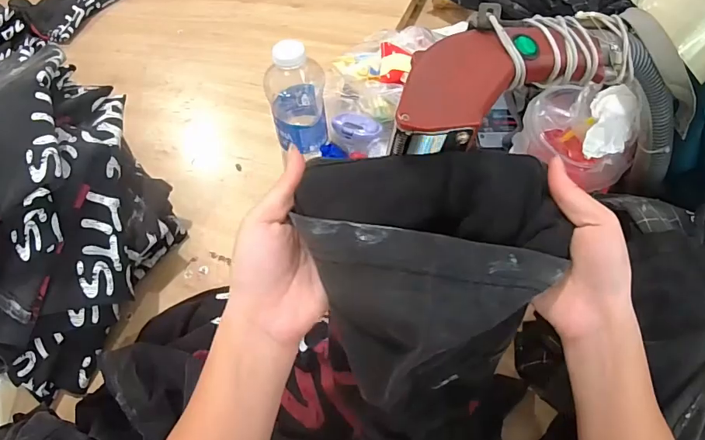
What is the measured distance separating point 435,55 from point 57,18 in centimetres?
106.0

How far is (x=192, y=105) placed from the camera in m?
0.725

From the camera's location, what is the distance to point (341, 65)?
59.1cm

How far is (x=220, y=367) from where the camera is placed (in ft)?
0.981

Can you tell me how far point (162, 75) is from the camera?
2.534ft

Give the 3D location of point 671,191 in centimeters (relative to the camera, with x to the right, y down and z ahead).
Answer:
(39.1, -3.8, 49.2)

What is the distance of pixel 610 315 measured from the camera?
27.0cm

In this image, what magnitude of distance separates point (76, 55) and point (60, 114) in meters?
0.521

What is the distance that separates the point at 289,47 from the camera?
0.441m

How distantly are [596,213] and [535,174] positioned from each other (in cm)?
4.8

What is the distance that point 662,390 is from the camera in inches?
13.71

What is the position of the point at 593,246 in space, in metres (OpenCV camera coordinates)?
(0.153, 0.016, 0.276)

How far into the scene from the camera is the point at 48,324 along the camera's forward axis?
456 mm

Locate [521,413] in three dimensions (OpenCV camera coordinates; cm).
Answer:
(18.4, 20.7, 46.6)

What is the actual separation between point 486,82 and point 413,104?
0.191 ft

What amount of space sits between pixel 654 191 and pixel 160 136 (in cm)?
69.5

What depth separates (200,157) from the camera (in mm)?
663
